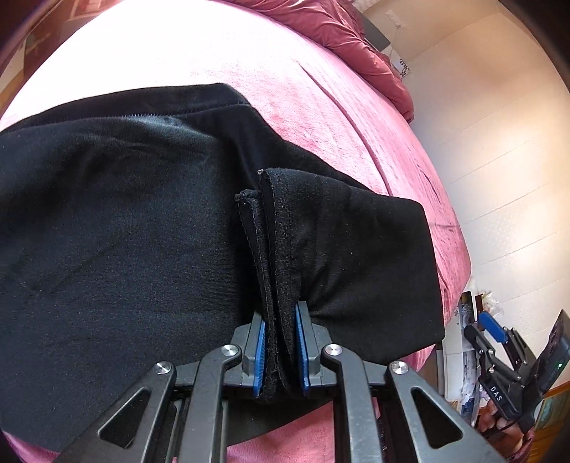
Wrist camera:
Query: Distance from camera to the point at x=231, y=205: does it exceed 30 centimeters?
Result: nope
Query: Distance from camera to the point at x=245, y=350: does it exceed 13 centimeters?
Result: nope
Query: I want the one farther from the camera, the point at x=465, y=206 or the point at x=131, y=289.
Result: the point at x=465, y=206
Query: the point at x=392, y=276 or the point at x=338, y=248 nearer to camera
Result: the point at x=338, y=248
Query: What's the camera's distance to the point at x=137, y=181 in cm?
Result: 10.9 centimeters
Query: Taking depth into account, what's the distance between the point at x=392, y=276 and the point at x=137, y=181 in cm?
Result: 21.1 centimeters
